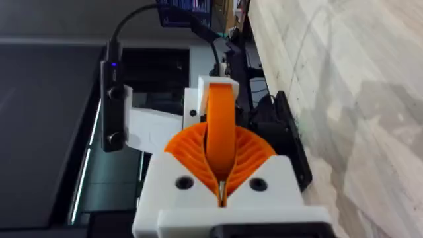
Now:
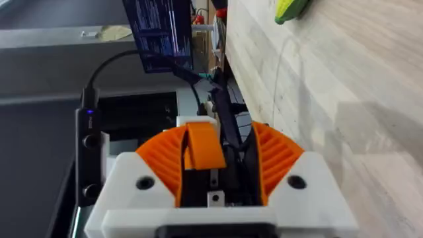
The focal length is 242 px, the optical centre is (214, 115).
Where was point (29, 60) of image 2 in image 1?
[43, 0]
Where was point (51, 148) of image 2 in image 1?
[65, 93]
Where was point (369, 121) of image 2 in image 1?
[390, 98]
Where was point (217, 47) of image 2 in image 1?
[238, 7]
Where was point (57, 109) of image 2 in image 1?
[71, 55]
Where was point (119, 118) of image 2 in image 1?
[131, 70]
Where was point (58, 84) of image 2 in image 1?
[72, 29]
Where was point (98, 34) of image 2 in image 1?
out of view
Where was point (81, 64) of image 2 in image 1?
[96, 10]
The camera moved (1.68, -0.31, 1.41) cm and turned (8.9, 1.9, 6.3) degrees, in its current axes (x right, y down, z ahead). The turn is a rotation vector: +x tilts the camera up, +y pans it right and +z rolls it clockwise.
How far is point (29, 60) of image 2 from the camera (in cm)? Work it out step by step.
In image 1: (43, 0)
Lens distortion: small
Without the rotation = (43, 0) rotated by (-8.9, -1.9, -6.3) degrees = (31, 60)
Disparity in x = 31 - 29 = 2 px, too small to triangulate
Depth ≈ 302.5 cm
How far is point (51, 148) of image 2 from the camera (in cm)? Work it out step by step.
In image 1: (65, 93)
Lens distortion: small
Without the rotation = (65, 93) rotated by (-8.9, -1.9, -6.3) degrees = (54, 148)
Disparity in x = 54 - 51 = 3 px, too small to triangulate
Depth ≈ 278.0 cm
